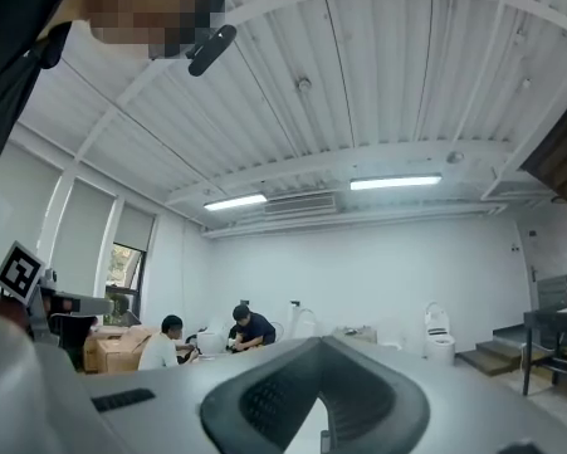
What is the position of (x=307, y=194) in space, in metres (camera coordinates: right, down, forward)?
(0.353, -0.501, 2.866)

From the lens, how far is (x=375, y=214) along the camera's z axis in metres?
2.939

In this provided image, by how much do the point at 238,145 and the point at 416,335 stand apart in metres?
3.855

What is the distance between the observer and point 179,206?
3734mm

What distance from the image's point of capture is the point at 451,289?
7.528 feet

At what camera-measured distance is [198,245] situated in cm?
432.5

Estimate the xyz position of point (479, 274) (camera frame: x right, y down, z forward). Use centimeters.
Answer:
(333.3, 75.5, 214.4)

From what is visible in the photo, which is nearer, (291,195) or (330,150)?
(330,150)

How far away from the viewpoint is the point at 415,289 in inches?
101.24

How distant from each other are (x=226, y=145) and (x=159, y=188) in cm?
185.8

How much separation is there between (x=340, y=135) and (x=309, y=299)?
2720mm

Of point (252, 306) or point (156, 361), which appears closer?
point (156, 361)

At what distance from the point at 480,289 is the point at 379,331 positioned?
198.2 cm

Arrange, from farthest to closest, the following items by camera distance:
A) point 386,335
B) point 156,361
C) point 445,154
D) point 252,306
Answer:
point 252,306, point 386,335, point 445,154, point 156,361

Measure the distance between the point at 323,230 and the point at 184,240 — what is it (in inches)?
117.59

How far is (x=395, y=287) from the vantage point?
2734 mm

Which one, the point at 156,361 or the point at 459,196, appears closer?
the point at 156,361

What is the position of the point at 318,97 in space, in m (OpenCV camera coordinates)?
(0.287, -1.233, 1.620)

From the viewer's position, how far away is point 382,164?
7.631 feet

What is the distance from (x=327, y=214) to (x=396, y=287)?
1759mm

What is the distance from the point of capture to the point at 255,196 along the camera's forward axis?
282.5cm

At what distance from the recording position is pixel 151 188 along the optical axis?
322.1 cm

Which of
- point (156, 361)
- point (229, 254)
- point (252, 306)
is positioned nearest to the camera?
point (156, 361)
